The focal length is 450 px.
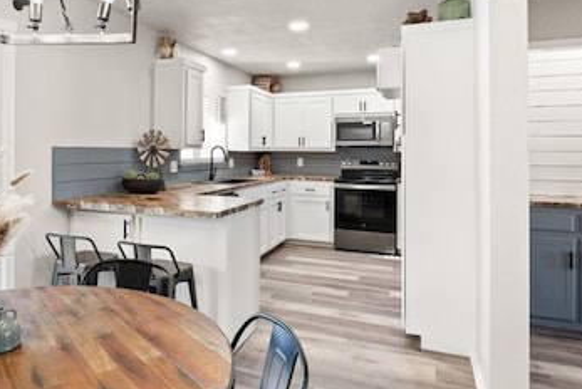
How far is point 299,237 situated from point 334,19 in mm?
3027

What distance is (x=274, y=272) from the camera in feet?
15.6

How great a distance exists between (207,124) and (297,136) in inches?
62.3

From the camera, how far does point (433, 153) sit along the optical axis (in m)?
2.93

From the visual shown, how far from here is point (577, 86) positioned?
3612 mm

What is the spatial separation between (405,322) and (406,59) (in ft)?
5.59

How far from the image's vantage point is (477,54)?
8.90 ft

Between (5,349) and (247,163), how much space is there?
5575 millimetres

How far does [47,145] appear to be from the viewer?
114 inches

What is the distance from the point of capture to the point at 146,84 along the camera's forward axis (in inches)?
157

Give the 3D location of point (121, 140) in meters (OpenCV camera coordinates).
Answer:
(-1.47, -0.47, 3.68)

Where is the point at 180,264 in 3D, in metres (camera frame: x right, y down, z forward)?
(-0.68, 0.41, 2.68)

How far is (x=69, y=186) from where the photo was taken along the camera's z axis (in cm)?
311

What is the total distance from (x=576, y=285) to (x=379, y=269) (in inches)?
74.9

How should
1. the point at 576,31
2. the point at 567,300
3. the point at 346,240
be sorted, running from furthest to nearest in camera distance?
the point at 346,240 > the point at 567,300 > the point at 576,31

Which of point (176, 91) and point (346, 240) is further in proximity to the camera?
point (346, 240)

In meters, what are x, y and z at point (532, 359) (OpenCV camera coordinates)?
(1.41, 0.97, 3.02)

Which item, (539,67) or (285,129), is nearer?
(539,67)

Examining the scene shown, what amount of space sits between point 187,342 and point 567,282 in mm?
3018

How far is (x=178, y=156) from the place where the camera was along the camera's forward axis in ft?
14.9

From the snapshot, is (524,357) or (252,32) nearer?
(524,357)

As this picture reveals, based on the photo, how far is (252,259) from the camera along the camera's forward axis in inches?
119

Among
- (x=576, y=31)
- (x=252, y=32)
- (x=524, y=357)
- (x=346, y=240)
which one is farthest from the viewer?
(x=346, y=240)
